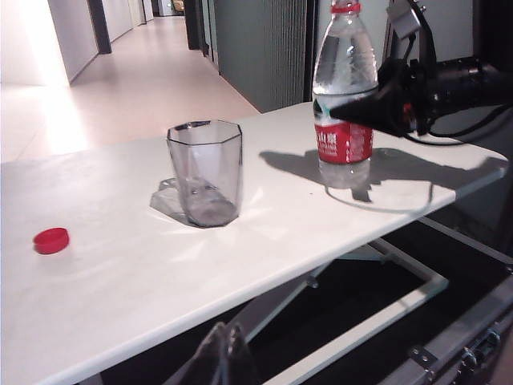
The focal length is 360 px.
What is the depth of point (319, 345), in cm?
52.1
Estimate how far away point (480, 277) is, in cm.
65.9
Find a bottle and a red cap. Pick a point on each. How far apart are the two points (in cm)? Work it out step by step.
Bottle: pixel (344, 145), depth ≈ 45.2 cm
Red cap: pixel (51, 239), depth ≈ 37.6 cm
Difference across the image ≈ 33.6 cm
Depth difference = 45.2 − 37.6 = 7.6 cm
Total distance = √(difference across the image² + depth difference²) = √(33.6² + 7.6²) = 34.4 cm
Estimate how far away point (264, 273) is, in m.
0.339
